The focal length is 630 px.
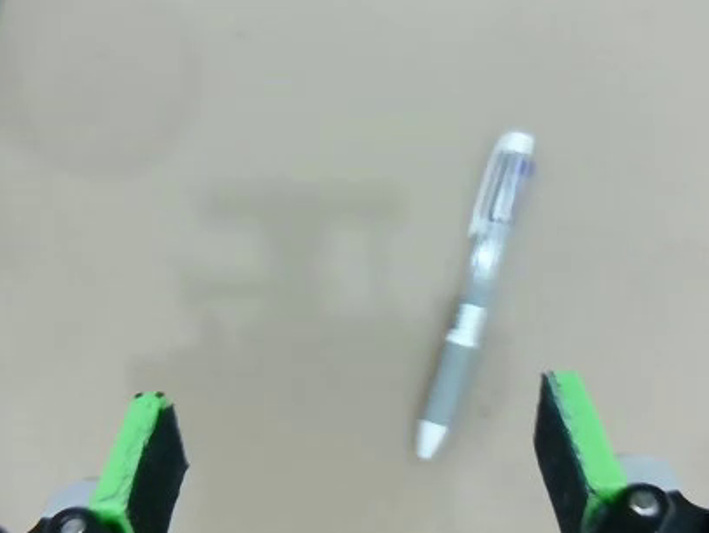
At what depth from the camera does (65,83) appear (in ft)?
0.797

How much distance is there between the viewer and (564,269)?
10.78 inches

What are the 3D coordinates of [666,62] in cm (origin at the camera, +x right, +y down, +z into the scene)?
(15.7, -10.2, 28.0)

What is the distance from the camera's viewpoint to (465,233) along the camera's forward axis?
0.876 feet

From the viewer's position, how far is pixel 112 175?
24.7 cm

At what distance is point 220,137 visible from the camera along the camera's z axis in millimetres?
253

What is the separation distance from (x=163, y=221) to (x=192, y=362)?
0.059 m

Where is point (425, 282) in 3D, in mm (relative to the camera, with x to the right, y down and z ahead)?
(30, 7, 265)

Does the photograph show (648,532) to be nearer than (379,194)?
Yes

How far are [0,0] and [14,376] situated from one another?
0.168 m

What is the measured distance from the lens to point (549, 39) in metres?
0.271

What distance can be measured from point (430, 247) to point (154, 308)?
0.386 feet

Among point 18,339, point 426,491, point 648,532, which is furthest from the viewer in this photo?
point 426,491

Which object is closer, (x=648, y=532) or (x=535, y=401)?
(x=648, y=532)

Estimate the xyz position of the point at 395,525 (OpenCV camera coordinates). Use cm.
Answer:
(1.8, 11.5, 26.6)

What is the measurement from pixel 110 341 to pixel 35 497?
0.083 metres

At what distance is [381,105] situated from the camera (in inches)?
10.29

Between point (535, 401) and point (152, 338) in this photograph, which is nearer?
point (152, 338)

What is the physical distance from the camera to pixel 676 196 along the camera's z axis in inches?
11.09

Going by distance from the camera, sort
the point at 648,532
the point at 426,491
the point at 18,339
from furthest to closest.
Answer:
the point at 426,491 → the point at 18,339 → the point at 648,532

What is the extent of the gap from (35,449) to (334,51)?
0.708 ft

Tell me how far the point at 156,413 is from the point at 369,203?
0.155 m

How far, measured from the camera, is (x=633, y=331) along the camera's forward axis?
0.917 feet
